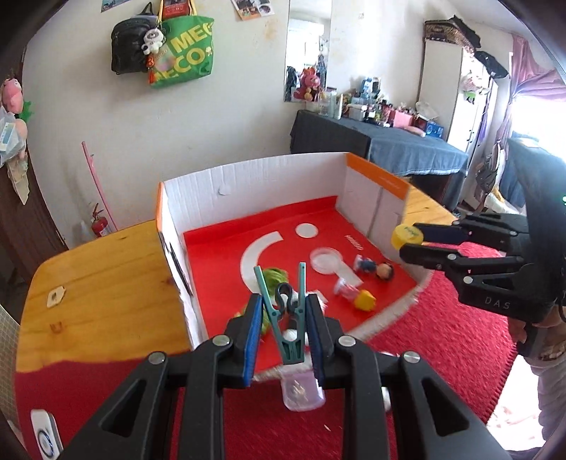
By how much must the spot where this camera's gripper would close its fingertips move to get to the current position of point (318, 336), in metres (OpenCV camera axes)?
(0.015, 0.003, -0.046)

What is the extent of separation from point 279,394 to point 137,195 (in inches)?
56.18

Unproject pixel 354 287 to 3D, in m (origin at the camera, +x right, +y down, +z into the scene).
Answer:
(0.087, 0.051, 0.254)

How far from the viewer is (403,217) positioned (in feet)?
0.845

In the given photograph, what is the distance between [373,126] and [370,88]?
45.7cm

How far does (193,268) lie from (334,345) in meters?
0.235

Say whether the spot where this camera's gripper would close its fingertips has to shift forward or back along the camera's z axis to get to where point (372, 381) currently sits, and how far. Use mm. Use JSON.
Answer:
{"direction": "back", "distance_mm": 75}

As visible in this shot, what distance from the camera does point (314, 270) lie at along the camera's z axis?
0.903 ft

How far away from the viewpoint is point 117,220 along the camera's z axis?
3.793 feet

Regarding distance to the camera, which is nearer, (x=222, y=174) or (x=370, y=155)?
(x=222, y=174)

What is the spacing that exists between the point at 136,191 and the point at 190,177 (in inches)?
48.37

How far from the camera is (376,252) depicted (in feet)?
0.982

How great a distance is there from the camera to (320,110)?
3.635 feet

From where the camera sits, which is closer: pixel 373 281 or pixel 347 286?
pixel 347 286

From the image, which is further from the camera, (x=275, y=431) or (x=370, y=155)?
(x=370, y=155)

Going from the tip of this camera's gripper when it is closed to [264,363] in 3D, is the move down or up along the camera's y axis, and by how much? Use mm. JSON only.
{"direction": "down", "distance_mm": 74}

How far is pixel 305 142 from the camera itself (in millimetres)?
1197

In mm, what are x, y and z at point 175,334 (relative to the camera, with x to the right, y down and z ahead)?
(-119, 97, 204)

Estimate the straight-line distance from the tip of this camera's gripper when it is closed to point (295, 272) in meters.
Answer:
0.144

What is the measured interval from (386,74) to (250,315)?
192.2 cm

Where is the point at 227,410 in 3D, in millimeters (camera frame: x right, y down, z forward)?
(-50, 147, 148)

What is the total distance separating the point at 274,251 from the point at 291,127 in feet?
4.136

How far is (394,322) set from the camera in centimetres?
21.9

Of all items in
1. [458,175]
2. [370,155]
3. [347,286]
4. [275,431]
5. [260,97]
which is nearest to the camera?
[275,431]

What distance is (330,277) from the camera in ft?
0.875

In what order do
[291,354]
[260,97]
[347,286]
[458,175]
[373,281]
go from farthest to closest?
1. [458,175]
2. [260,97]
3. [373,281]
4. [347,286]
5. [291,354]

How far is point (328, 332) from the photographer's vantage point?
3.37 inches
